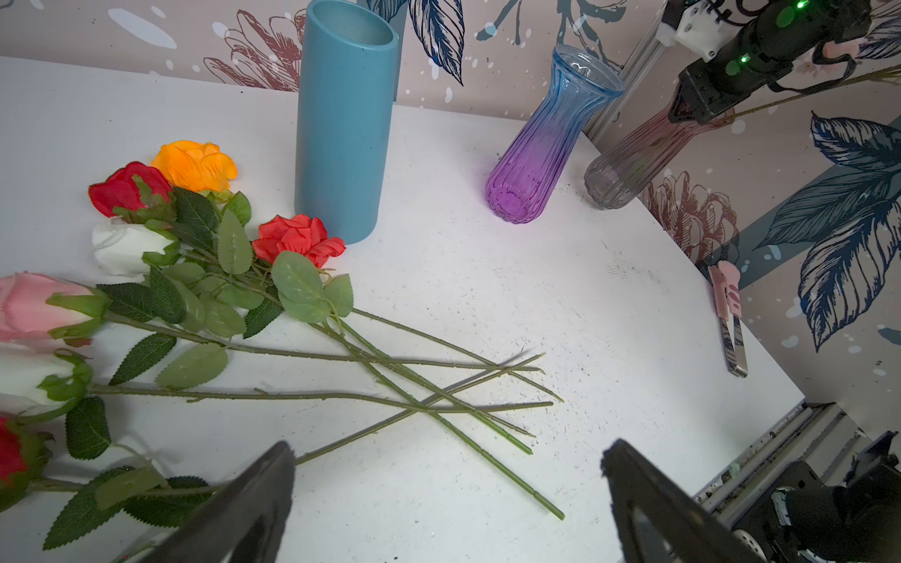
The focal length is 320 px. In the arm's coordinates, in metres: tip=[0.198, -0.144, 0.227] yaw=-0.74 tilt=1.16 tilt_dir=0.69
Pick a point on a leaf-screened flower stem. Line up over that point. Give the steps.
Leaf-screened flower stem: pixel (358, 311)
Spot straight below the gripper: (358, 513)
Error right in the image ≈ -0.030 m
Error up in the image ≈ 0.172 m
Image right, in the arm's axes = (cos(yaw), sin(yaw)) = (cos(-0.74), sin(-0.74)) = (0.738, -0.674)
Image up, in the arm's axes = (-sin(yaw), cos(yaw)) = (0.674, 0.738)
Move = error right × image right + error up × image up = -0.030 × (0.738, -0.674) + 0.172 × (0.674, 0.738) = (0.094, 0.147) m
New position = tip + move = (0.198, -0.144) + (0.094, 0.147) = (0.292, 0.003) m
Distance to move = √(0.094² + 0.147²) = 0.174 m
Lined up to begin with (within 0.02 m)? 0.174 ≥ 0.02, so no
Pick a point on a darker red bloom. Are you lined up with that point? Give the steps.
Darker red bloom: pixel (110, 194)
Spot straight below the gripper: (358, 513)
Error right in the image ≈ -0.269 m
Error up in the image ≈ 0.222 m
Image right, in the arm's axes = (cos(yaw), sin(yaw)) = (cos(-0.74), sin(-0.74)) = (0.738, -0.674)
Image up, in the arm's axes = (-sin(yaw), cos(yaw)) = (0.674, 0.738)
Move = error right × image right + error up × image up = -0.269 × (0.738, -0.674) + 0.222 × (0.674, 0.738) = (-0.049, 0.345) m
New position = tip + move = (0.198, -0.144) + (-0.049, 0.345) = (0.149, 0.201) m
Distance to move = √((-0.049)² + 0.345²) = 0.348 m
Lined up (within 0.02 m)? 0.348 ≥ 0.02, so no
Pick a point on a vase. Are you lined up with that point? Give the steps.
Vase: pixel (345, 88)
Spot straight below the gripper: (358, 513)
Error right in the image ≈ -0.074 m
Error up in the image ≈ 0.251 m
Image right, in the arm's axes = (cos(yaw), sin(yaw)) = (cos(-0.74), sin(-0.74)) = (0.738, -0.674)
Image up, in the arm's axes = (-sin(yaw), cos(yaw)) = (0.674, 0.738)
Move = error right × image right + error up × image up = -0.074 × (0.738, -0.674) + 0.251 × (0.674, 0.738) = (0.115, 0.235) m
New position = tip + move = (0.198, -0.144) + (0.115, 0.235) = (0.313, 0.091) m
Distance to move = √(0.115² + 0.235²) = 0.262 m
Lined up (within 0.02 m)? 0.262 ≥ 0.02, so no
